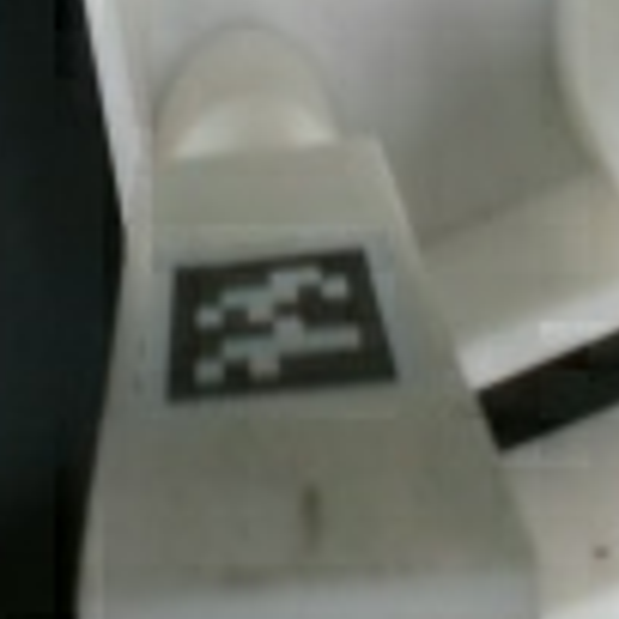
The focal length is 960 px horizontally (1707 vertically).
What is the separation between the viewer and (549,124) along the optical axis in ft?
0.540

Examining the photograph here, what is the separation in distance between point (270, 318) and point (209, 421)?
13mm

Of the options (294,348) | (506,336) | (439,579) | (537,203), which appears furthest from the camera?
(537,203)

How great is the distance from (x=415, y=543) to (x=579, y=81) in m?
0.097

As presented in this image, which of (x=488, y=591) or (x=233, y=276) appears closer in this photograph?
(x=488, y=591)

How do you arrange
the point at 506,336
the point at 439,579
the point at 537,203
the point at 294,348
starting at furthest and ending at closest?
the point at 537,203 → the point at 506,336 → the point at 294,348 → the point at 439,579

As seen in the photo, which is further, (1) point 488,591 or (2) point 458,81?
(2) point 458,81

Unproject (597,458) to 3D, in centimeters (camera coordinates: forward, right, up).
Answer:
(17.0, 4.9, -1.4)

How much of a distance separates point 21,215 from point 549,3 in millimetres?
89

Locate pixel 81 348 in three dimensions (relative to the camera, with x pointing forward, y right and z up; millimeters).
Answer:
(163, -39, -4)

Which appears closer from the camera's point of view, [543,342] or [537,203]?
[543,342]

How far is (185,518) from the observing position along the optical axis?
70mm

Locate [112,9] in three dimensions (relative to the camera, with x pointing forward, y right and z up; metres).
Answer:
(0.124, -0.026, 0.022)

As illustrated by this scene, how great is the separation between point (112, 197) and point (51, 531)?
0.037 meters

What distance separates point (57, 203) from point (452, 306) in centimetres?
6.5

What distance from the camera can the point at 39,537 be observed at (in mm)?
170

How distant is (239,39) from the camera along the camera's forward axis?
0.153 metres

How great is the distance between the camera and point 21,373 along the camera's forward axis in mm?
163

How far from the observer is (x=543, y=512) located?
0.164 meters

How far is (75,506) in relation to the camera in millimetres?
169

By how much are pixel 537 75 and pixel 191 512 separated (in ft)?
0.351

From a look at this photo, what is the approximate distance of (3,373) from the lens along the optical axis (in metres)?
0.162

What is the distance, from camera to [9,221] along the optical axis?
157 mm
